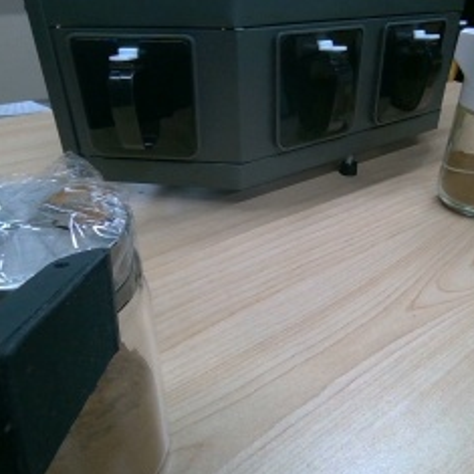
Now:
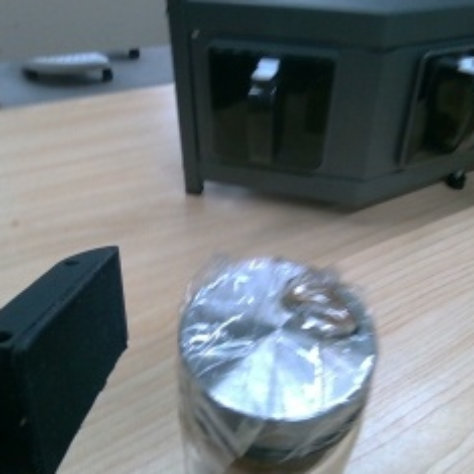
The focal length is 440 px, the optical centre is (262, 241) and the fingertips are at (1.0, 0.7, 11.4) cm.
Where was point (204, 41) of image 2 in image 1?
[65, 31]
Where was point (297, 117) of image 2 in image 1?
[167, 107]
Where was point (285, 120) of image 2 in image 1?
[154, 107]
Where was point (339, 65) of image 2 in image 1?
[195, 47]
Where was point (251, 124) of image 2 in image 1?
[115, 110]
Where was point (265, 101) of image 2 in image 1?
[125, 85]
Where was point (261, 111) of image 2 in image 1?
[123, 96]
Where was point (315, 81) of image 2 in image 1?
[179, 71]
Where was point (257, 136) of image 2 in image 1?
[123, 121]
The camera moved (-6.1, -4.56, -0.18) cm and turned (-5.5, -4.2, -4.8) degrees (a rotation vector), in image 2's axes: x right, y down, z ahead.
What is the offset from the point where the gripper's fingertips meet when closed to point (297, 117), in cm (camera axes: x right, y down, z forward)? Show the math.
In image 1: (167, 107)
Lens distortion: small
Without the rotation = (167, 107) rotated by (5.5, 4.2, 4.8) degrees = (211, 55)
Shift in x = 211 - 297 = -86 px
Pixels from centre = 211 - 262 = -51 px
Depth = (focal length * move right - pixels from centre * move ahead) / shift = (440 * (-6.1) - (-51) * (-0.18)) / (-86) = (-2684 - 9.18) / (-86) = -2693.18 / (-86) = 31.3 cm
Right of the camera = (x - centre x) * depth / focal length = (297 - 262) * 31.3 / 440 = 2.5 cm
Down from the camera = (y - centre y) * depth / focal length = (117 - 241) * 31.3 / 440 = -8.8 cm
From the fingertips = (right, down, depth) - fingertips = (2.5, -8.8, 31.3) - (1.0, 0.7, 11.4) = (1.5, -9.5, 19.9) cm
Between the fingers? no
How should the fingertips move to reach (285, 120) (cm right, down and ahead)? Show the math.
In image 1: (154, 107)
Lens distortion: small
Without the rotation = (154, 107) rotated by (5.5, 4.2, 4.8) degrees = (198, 54)
Shift in x = 198 - 285 = -87 px
Pixels from centre = 198 - 262 = -64 px
Depth = (focal length * move right - pixels from centre * move ahead) / shift = (440 * (-6.1) - (-64) * (-0.18)) / (-87) = (-2684 - 11.52) / (-87) = -2695.52 / (-87) = 31.0 cm
Right of the camera = (x - centre x) * depth / focal length = (285 - 262) * 31.0 / 440 = 1.6 cm
Down from the camera = (y - centre y) * depth / focal length = (120 - 241) * 31.0 / 440 = -8.5 cm
From the fingertips = (right, down, depth) - fingertips = (1.6, -8.5, 31.0) - (1.0, 0.7, 11.4) = (0.6, -9.2, 19.6) cm
Between the fingers? no
